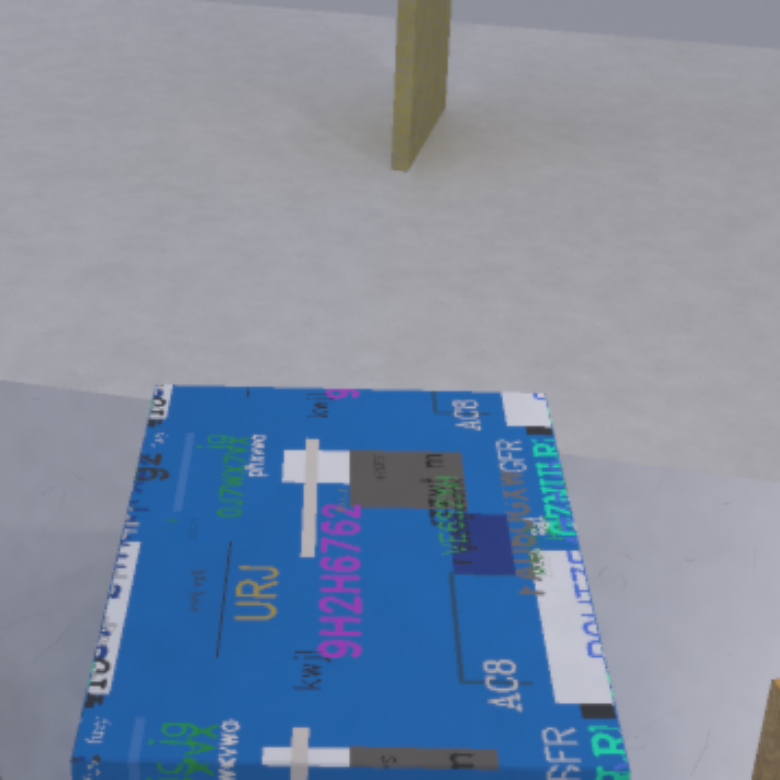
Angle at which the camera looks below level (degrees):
27 deg
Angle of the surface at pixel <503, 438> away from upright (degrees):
90 deg
